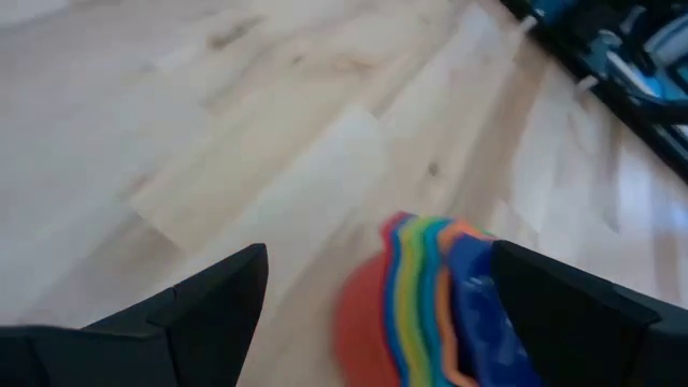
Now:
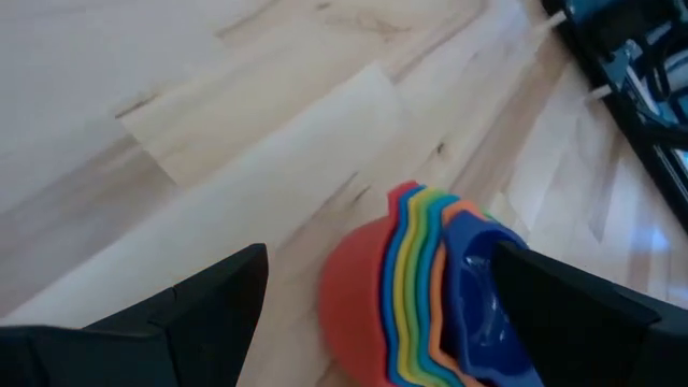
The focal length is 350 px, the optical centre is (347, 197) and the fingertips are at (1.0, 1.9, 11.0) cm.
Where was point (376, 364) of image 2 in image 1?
out of view
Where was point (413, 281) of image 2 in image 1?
[416, 308]
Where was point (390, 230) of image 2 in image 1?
[385, 264]
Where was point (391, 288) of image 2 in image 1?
[394, 319]
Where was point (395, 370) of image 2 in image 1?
out of view
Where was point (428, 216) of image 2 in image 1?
[423, 244]
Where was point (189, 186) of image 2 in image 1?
[195, 250]
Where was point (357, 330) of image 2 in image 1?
[372, 365]
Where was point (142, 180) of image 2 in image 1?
[151, 252]
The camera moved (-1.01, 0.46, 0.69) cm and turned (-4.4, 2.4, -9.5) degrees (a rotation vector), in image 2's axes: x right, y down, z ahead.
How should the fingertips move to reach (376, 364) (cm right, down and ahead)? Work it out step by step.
Match in image 1: out of view, so can't triangulate
Depth by eye ≈ 12.1 cm
Right of the camera = (x - centre x) * depth / focal length = (376 - 347) * 12.1 / 350 = 1.0 cm
Down from the camera = (y - centre y) * depth / focal length = (364 - 197) * 12.1 / 350 = 5.8 cm
From the fingertips = (right, down, depth) - fingertips = (1.0, 5.8, 12.1) - (1.0, 1.9, 11.0) = (0.0, 3.9, 1.1) cm
Would closing now pinch that exact spot? no
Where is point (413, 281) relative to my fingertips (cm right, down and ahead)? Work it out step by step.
Match in image 1: (416, 308)
Lens distortion: small
With the camera's turn undone = (416, 308) rotated by (4.4, -2.4, 9.5) degrees = (383, 287)
Parallax in x = 383 - 413 = -30 px
Pixels from centre = 383 - 347 = 36 px
Depth = (focal length * move right - pixels from centre * move ahead) / parallax = (350 * (-1.01) - 36 * 0.69) / (-30) = (-353.5 - 24.84) / (-30) = -378.34 / (-30) = 12.6 cm
Right of the camera = (x - centre x) * depth / focal length = (413 - 347) * 12.6 / 350 = 2.4 cm
Down from the camera = (y - centre y) * depth / focal length = (281 - 197) * 12.6 / 350 = 3.0 cm
From the fingertips = (right, down, depth) - fingertips = (2.4, 3.0, 12.6) - (1.0, 1.9, 11.0) = (1.4, 1.1, 1.6) cm
Would closing now pinch that exact spot? maybe
